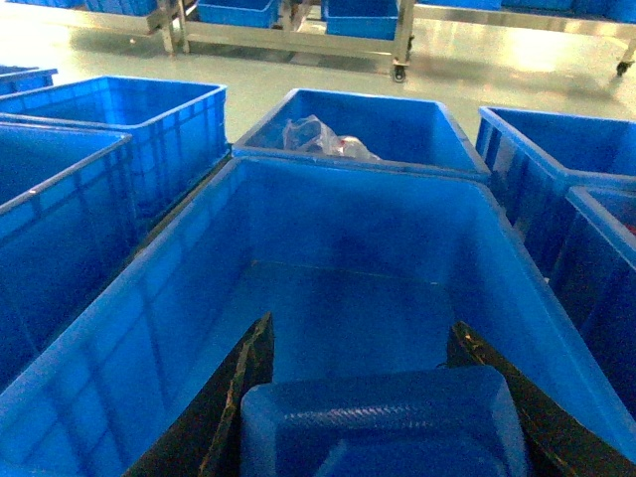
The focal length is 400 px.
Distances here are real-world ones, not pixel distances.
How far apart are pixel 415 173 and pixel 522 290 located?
0.23 metres

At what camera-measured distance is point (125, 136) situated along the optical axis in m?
0.56

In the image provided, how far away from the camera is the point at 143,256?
308 mm

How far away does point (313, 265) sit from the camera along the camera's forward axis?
0.58m

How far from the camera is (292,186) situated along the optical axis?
1.734ft

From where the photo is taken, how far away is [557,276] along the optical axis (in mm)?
517

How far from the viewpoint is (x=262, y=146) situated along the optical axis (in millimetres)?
634

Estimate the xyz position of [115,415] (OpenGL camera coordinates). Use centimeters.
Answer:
(-14.5, -11.7, -27.2)

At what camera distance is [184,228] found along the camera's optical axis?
0.36 m

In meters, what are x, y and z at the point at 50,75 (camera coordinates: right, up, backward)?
(-0.676, 0.418, -0.969)

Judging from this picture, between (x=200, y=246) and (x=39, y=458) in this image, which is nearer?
(x=39, y=458)

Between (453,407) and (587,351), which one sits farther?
(587,351)

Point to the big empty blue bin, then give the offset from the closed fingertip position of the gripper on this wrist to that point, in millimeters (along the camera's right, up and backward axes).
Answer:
(338, 299), offset (6, -48, -429)

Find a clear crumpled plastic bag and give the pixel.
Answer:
(318, 137)

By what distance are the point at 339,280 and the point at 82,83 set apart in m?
0.77

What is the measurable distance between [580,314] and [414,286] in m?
0.20

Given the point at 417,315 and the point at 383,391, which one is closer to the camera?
the point at 383,391

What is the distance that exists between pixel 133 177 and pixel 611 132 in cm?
98.8

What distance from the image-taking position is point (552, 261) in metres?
0.55
